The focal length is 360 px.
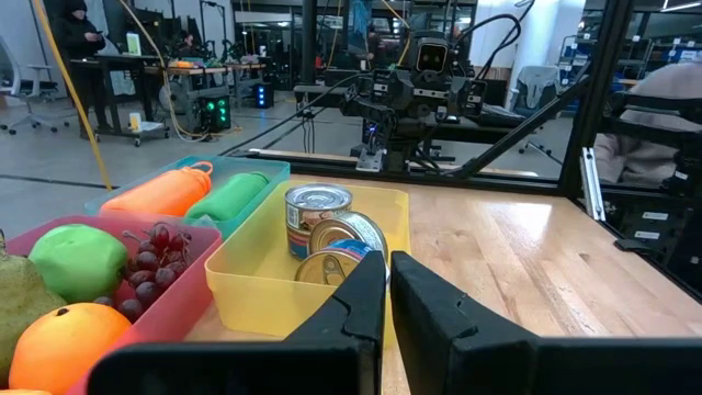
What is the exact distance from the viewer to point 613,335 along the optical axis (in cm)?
34.4

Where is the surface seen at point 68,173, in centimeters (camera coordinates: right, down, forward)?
(-251.5, -24.5, 309.5)

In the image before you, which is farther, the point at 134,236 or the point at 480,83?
the point at 480,83

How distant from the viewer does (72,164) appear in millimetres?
3308

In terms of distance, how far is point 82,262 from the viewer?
12.39 inches

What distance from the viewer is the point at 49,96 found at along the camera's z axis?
4605 millimetres

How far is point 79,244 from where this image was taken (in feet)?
1.046

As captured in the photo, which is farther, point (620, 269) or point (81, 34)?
point (81, 34)

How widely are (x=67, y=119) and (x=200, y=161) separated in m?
5.599

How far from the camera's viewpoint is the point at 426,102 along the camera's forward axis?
58.5cm

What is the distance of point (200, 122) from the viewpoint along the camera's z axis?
4.322 m

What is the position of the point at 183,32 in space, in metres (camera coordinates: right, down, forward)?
(-1.844, -1.834, 3.814)

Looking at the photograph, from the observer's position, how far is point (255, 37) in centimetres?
406.8

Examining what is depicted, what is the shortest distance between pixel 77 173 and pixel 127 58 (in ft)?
4.278

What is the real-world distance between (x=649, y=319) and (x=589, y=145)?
1.321 ft

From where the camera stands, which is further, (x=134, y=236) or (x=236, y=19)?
(x=236, y=19)

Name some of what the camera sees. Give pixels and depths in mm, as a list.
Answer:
- green apple (76, 261): 312 mm

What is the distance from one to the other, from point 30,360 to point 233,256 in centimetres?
16.5
